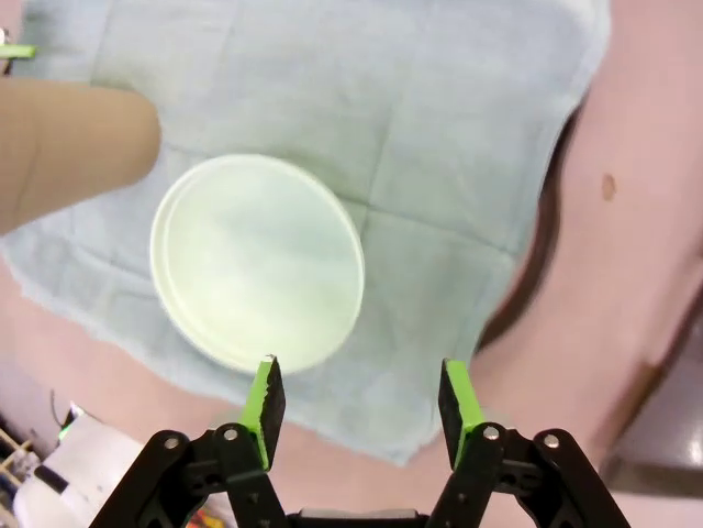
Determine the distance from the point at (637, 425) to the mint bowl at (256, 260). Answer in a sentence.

They're about 30 centimetres apart.

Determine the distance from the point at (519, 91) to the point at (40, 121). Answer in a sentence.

They're about 22 centimetres apart.

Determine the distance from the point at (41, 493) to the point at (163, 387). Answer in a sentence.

They're about 29 centimetres apart.

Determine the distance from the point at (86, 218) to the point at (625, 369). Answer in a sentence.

They're about 41 centimetres apart.

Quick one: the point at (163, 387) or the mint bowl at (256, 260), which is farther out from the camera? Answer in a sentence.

The point at (163, 387), it's more distant.

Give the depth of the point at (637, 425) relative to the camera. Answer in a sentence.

I'd estimate 24 centimetres.

